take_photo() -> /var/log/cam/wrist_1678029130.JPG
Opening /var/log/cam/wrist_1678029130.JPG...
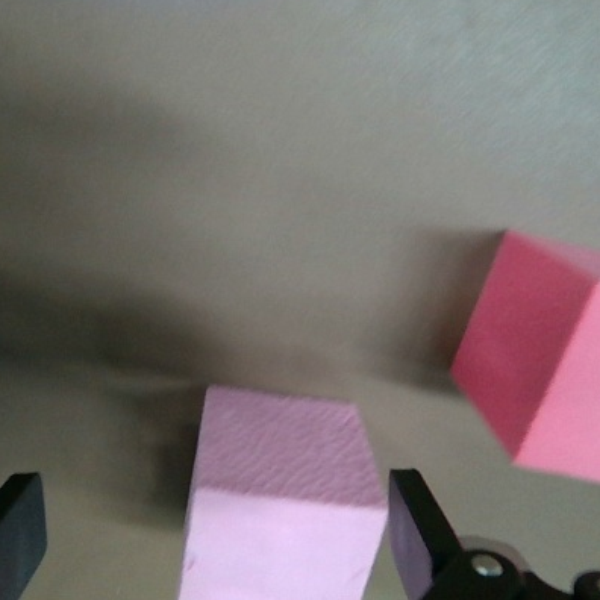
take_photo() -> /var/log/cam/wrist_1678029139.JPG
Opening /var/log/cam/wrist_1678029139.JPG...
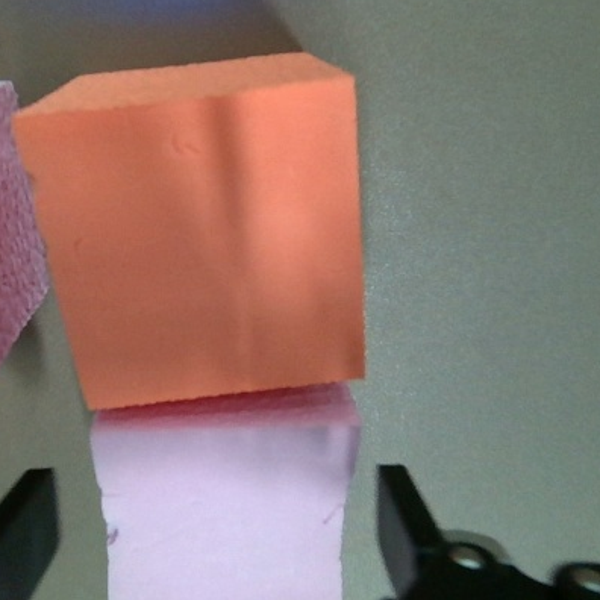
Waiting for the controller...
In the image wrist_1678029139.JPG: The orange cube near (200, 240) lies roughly 8.5 cm from the fingertips.
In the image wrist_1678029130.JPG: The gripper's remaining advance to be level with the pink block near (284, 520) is 0.5 cm.
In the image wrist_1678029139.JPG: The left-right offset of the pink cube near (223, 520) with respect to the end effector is 0.3 cm right.
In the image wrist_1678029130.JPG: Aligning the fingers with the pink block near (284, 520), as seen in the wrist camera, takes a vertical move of 1.6 cm down.
